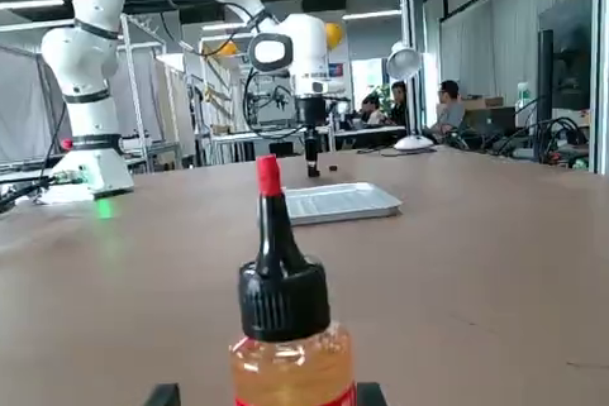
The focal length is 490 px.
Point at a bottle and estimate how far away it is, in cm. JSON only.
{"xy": [291, 362], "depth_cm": 11.4}
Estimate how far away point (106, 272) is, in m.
0.522
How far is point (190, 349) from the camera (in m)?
0.319
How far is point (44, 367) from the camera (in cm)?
31.3
